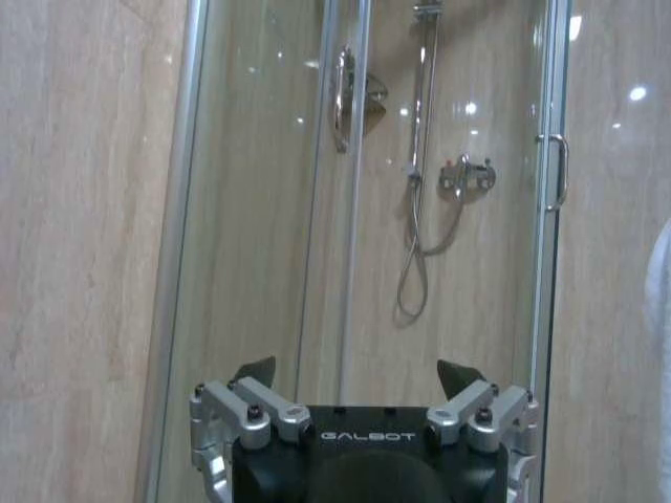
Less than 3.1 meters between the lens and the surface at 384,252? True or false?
true
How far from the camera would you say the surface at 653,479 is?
0.98 meters
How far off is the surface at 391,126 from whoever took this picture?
1.43 meters
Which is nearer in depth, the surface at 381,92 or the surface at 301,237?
the surface at 301,237
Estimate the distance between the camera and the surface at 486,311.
1.21 meters
